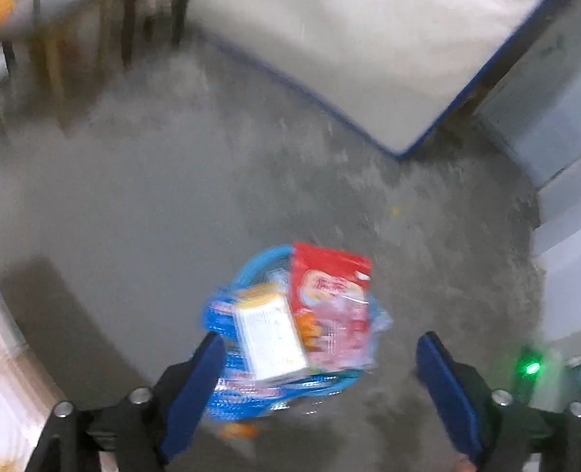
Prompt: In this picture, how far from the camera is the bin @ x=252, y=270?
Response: Looks like 50.4cm.

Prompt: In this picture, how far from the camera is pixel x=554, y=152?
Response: Looks like 162.3cm.

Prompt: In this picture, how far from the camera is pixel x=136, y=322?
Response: Looks like 57.7cm.

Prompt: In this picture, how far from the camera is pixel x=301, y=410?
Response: Looks like 59.4cm.

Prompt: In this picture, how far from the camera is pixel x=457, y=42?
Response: Looks like 75.6cm.

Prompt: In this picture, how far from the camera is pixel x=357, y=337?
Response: Looks like 45.3cm.

